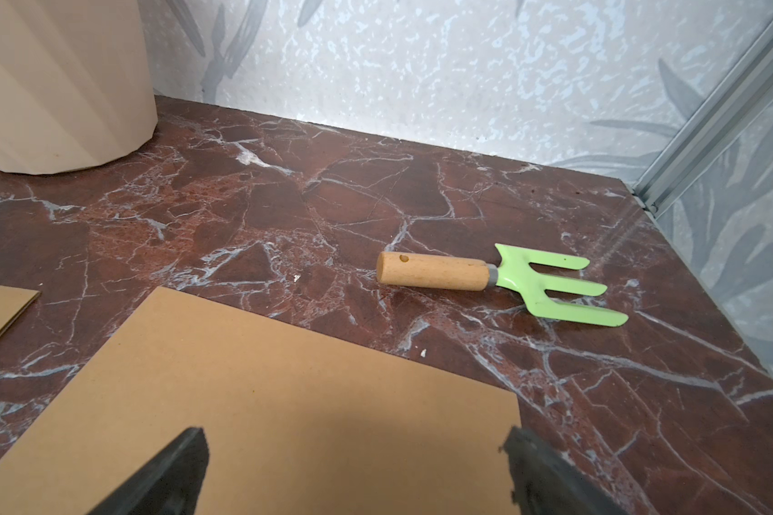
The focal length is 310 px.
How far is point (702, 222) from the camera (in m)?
0.355
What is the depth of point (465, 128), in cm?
40.7
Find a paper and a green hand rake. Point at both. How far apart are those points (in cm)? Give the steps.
Paper: at (353, 439), depth ≈ 16.0 cm
Green hand rake: at (401, 268), depth ≈ 21.5 cm
Difference in the image plane ≈ 8.9 cm
Depth difference = 21.5 - 16.0 = 5.5 cm
Distance = sqrt(difference in the image plane^2 + depth difference^2) = sqrt(8.9^2 + 5.5^2) = 10.5 cm
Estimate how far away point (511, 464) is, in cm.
9.4
